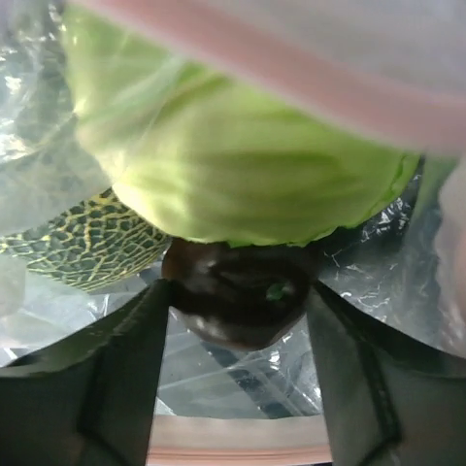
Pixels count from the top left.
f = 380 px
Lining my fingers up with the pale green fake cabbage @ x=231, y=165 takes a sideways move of 0.1 centimeters to the left.
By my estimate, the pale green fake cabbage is 9.8 centimeters from the camera.
